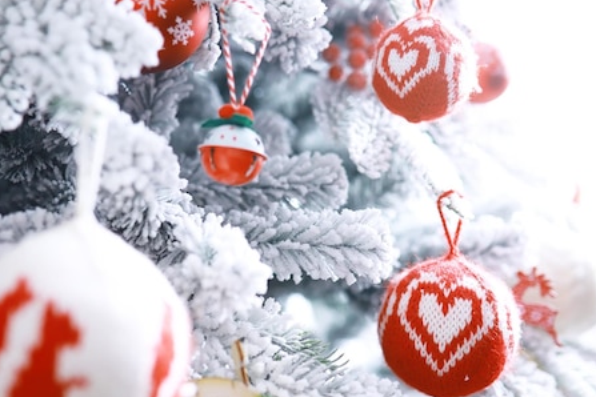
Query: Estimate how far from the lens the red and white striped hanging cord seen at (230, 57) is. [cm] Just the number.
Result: 59.3
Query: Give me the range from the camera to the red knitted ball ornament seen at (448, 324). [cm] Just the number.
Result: 58.9
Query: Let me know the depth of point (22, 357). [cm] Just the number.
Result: 43.8
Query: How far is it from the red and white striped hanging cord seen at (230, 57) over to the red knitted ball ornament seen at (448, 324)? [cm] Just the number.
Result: 18.3
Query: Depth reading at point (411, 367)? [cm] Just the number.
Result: 60.4
